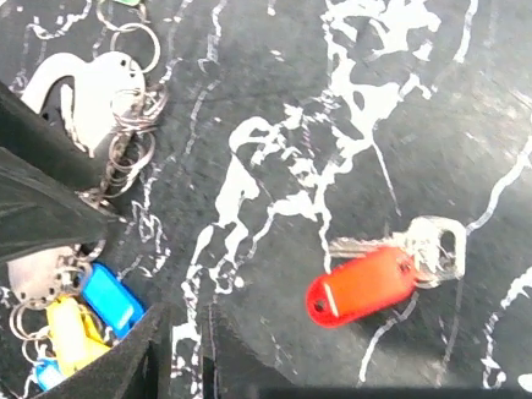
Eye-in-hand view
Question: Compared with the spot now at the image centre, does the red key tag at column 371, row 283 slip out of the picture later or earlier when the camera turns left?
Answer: earlier

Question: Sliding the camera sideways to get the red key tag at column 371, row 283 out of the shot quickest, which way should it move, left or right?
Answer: left

